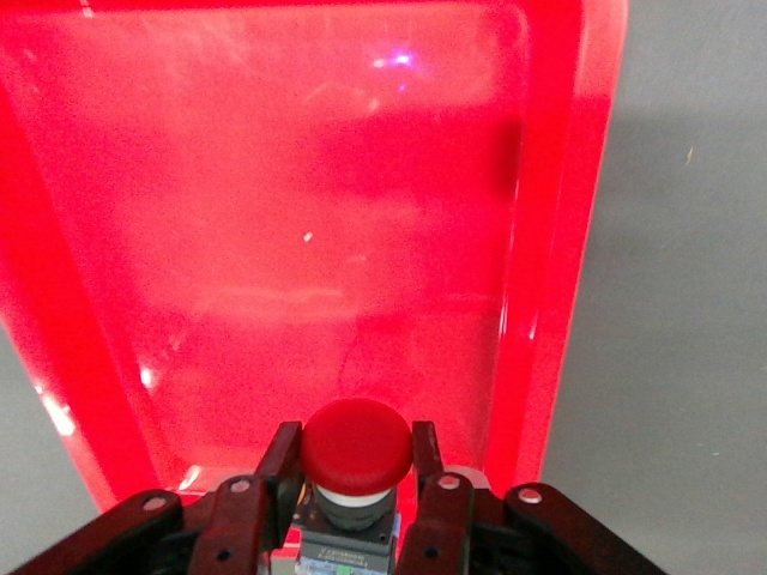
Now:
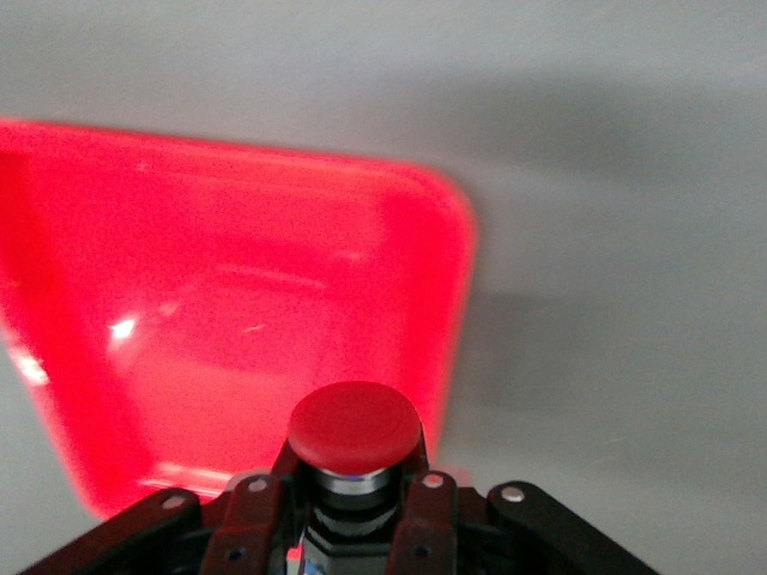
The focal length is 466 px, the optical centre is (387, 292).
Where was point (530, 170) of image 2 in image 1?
out of view
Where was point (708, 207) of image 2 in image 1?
out of view
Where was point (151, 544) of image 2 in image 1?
on the gripper
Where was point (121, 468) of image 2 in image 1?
[155, 477]
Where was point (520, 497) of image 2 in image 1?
on the gripper
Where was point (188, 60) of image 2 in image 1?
out of view
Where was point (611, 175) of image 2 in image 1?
out of view
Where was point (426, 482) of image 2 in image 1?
on the gripper
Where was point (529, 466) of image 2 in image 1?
[683, 389]
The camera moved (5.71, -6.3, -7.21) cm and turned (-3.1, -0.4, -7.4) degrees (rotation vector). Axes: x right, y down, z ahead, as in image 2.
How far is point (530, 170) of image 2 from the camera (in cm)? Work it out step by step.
Same point in image 1: out of view, so can't triangulate
Depth by eye ≈ 22.1 cm
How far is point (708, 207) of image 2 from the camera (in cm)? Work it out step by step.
Same point in image 1: out of view, so can't triangulate
Depth by eye ≈ 22.0 cm
